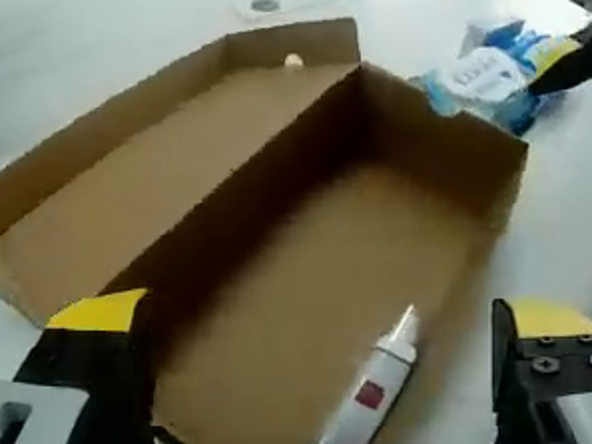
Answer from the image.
3D distance between the brown cardboard shoe box near (258,237) and the red label near (373,391) - 139 mm
viewer distance to the red label near (373,391) - 234 mm
the surface at (206,182) observed depth - 249 mm
range the surface at (250,323) to the surface at (206,182) - 99 mm
the surface at (573,273) to the surface at (250,323) depth separation - 42 mm
the surface at (423,156) depth estimate - 341 mm
more distant of the brown cardboard shoe box near (258,237) / the surface at (168,182) - the brown cardboard shoe box near (258,237)
distant one of the surface at (517,237), the surface at (60,277) - the surface at (517,237)
